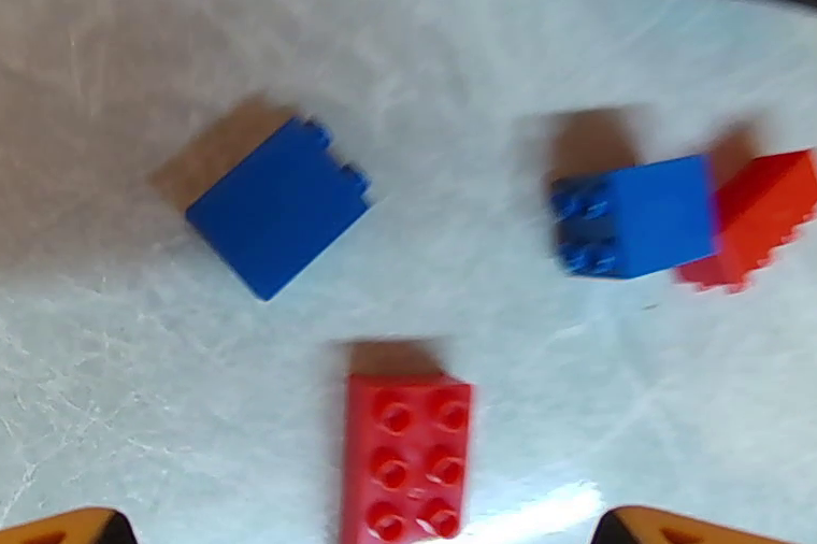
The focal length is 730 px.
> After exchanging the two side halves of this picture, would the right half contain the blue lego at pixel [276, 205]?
yes
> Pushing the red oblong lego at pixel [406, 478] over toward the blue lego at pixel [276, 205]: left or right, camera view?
left
